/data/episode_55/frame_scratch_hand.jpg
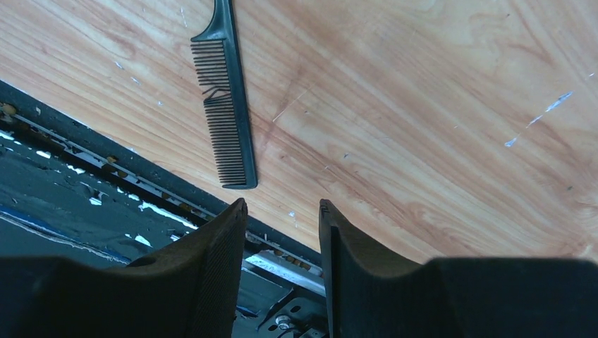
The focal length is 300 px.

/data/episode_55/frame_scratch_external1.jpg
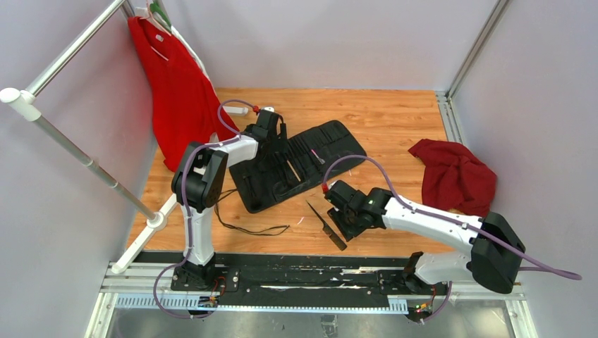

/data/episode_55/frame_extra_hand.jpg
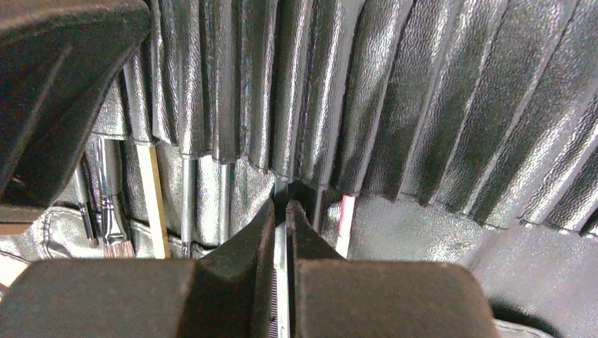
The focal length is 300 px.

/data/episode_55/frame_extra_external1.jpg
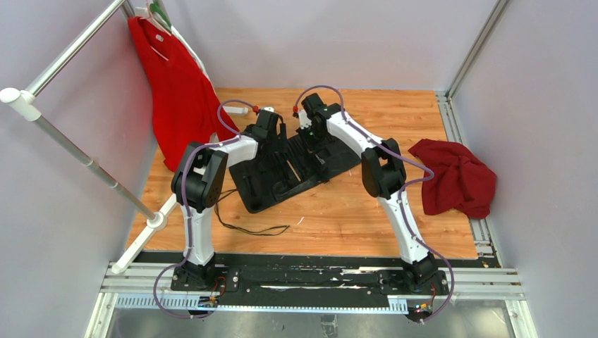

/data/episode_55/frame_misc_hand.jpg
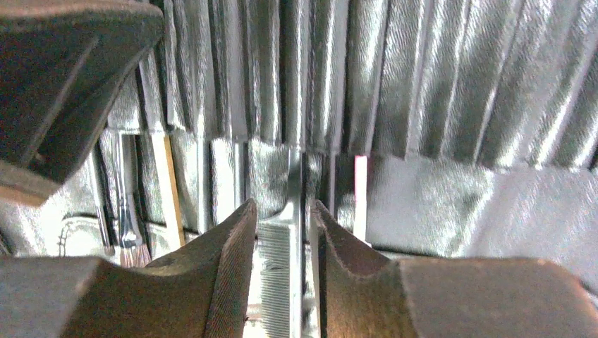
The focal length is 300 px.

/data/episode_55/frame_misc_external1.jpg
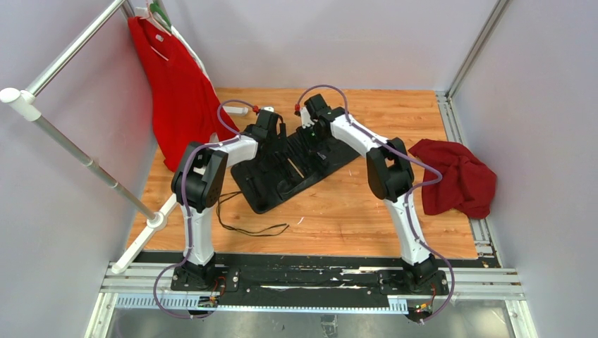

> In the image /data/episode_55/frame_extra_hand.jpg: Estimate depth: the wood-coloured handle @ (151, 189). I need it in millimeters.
155
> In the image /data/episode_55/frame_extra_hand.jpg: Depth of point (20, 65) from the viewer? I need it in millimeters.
77
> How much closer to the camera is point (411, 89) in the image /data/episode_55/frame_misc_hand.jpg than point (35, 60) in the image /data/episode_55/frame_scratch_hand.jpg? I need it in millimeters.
41
